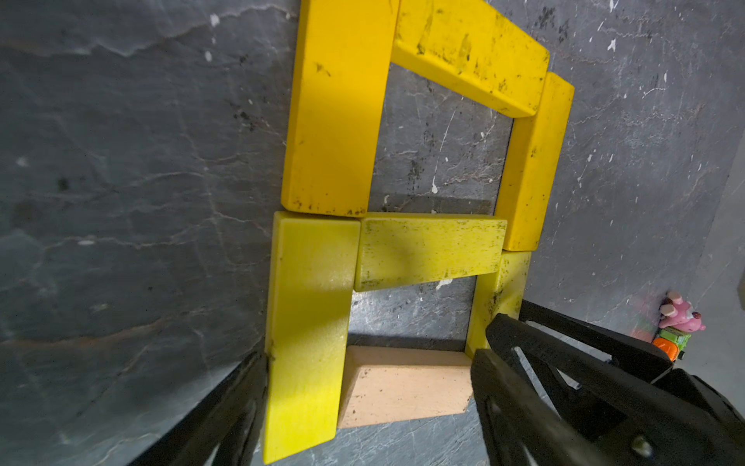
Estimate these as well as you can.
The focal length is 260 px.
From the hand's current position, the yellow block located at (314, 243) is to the left.
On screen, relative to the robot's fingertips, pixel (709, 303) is higher.
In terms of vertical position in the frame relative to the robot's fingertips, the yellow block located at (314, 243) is further up.
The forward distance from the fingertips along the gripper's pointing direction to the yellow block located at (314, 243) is 1.5 cm.
